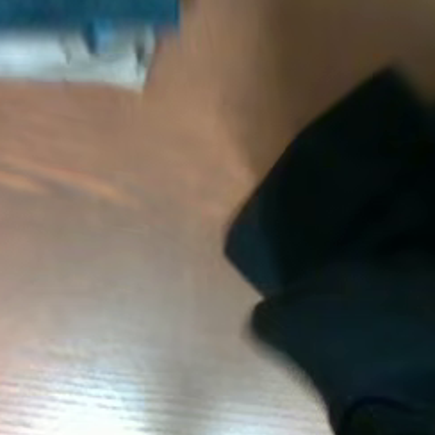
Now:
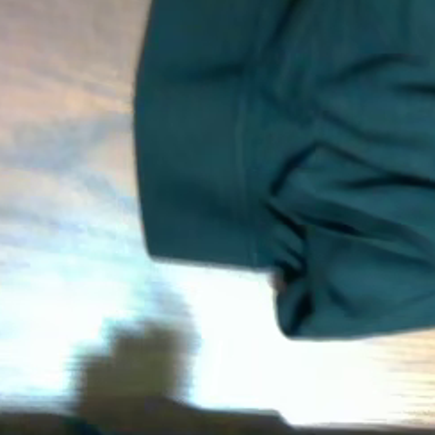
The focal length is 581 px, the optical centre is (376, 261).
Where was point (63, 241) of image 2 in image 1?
out of view
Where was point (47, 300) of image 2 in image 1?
out of view
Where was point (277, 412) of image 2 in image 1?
out of view
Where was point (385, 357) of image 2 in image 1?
out of view
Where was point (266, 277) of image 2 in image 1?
out of view
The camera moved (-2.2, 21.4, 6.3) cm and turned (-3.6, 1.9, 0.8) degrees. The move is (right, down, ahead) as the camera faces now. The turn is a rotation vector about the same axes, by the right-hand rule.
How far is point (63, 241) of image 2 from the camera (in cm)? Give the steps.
Match in image 1: out of view, so can't triangulate
Depth by eye ≈ 34.0 cm
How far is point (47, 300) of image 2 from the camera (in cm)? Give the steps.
Match in image 1: out of view, so can't triangulate
Depth by eye ≈ 34.1 cm
